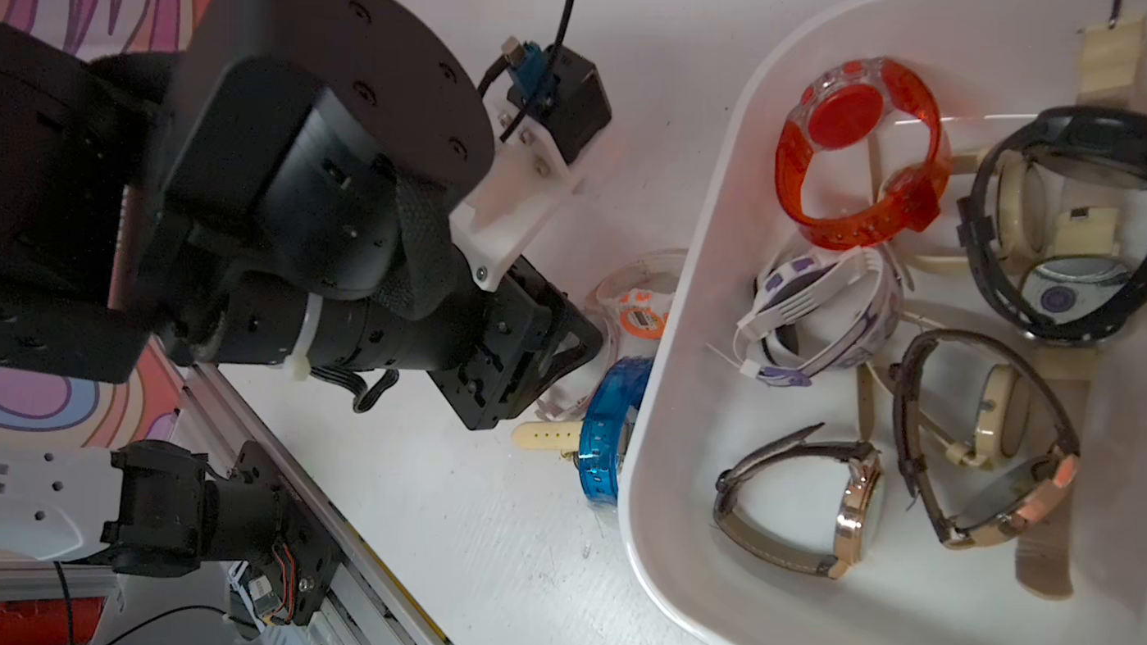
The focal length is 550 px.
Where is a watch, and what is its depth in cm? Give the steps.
Location: (862, 90)
Edge pixels: (834, 67), (882, 241)
Size in pixels = sqrt((882 - 834)**2 + (241 - 67)**2) = 180 px
Physical size ~ 8.0 cm
Depth = focal length * physical size / size in pixels = 550 * 8.0 / 180 = 24.4 cm
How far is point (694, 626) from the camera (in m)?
0.214
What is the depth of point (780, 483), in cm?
26.4
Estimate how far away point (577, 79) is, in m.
0.228
